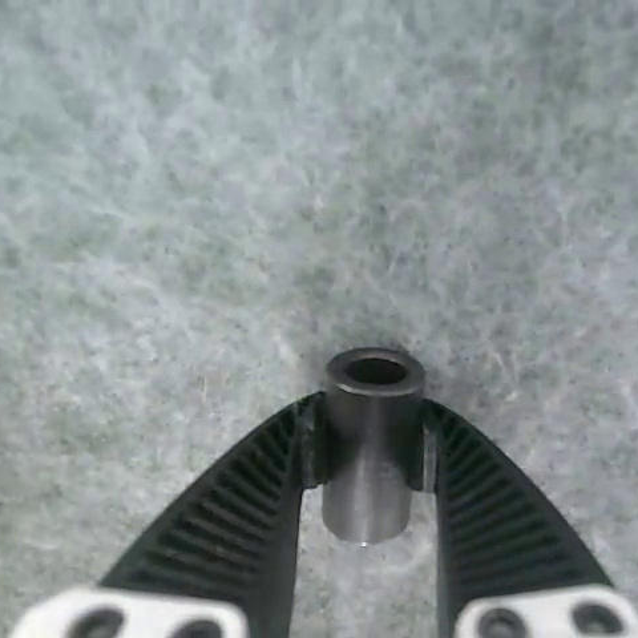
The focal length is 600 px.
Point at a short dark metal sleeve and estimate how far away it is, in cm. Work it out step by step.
Pixel: (368, 455)
Edges: (370, 543), (376, 349)
Size in the image = sqrt((376 - 370)**2 + (543 - 349)**2) = 194 px
Real size ~ 3.8 cm
Distance = focal length * real size / size in the image = 600 * 3.8 / 194 = 11.8 cm
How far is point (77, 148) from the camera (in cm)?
11.0
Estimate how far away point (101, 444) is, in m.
0.129
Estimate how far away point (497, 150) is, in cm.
10.8
